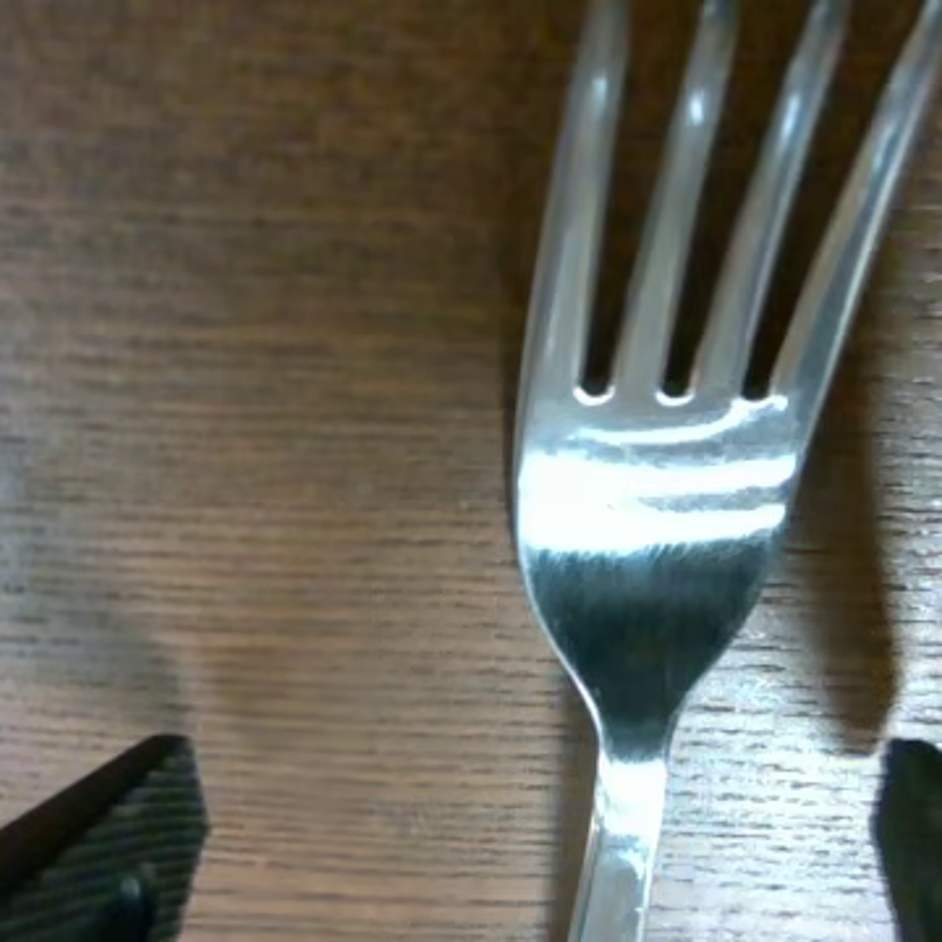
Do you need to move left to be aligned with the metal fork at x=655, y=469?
No.
